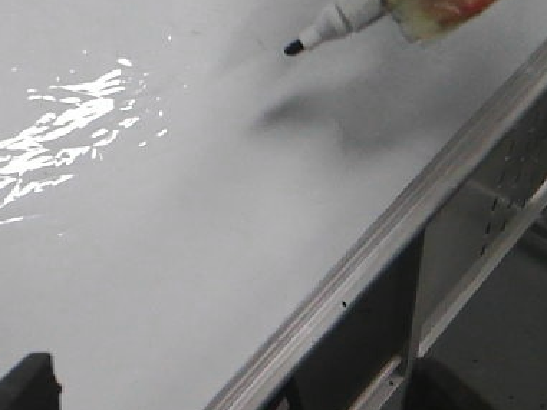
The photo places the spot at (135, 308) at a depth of 27.6 cm.
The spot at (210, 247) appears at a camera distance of 29.2 cm.
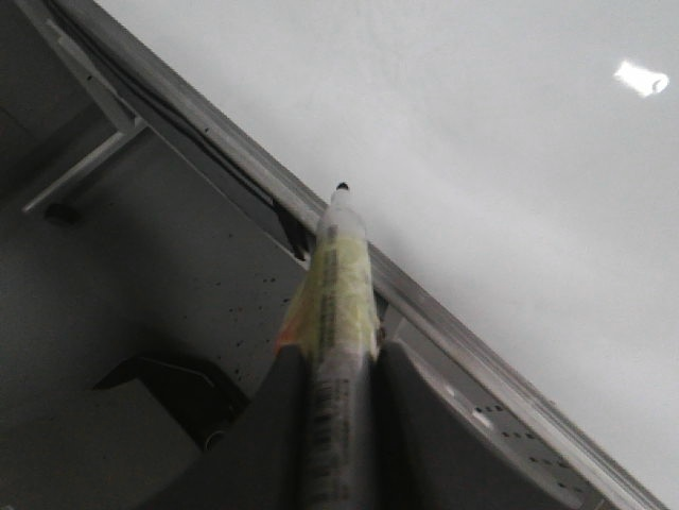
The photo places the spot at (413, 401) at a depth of 8.8 cm.
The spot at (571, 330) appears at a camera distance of 24.3 cm.
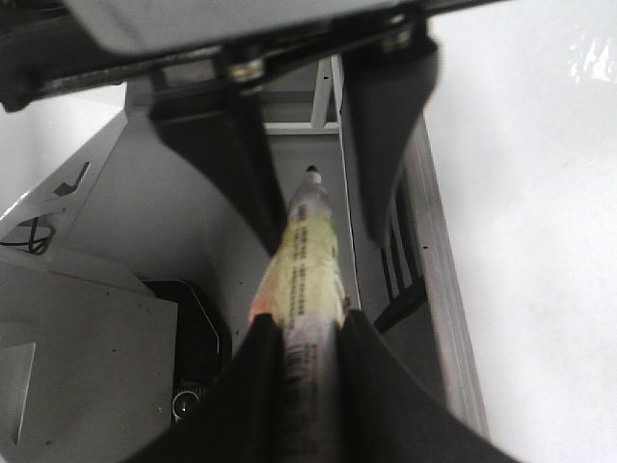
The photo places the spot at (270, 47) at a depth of 11.5 cm.
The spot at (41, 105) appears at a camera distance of 45.0 cm.
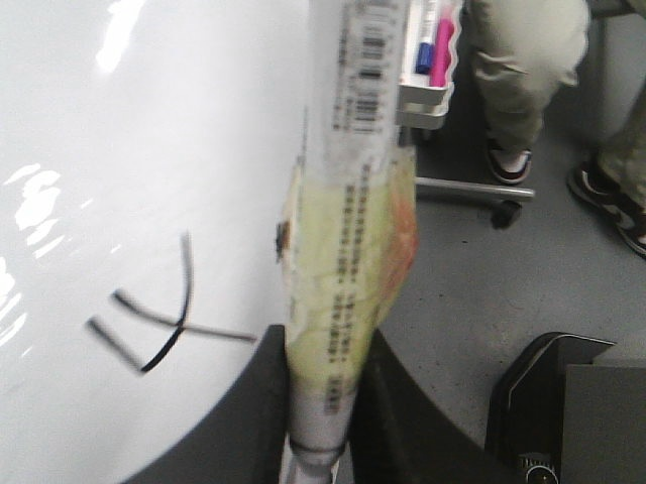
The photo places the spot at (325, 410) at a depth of 9.7 cm.
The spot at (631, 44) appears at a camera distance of 131.1 cm.
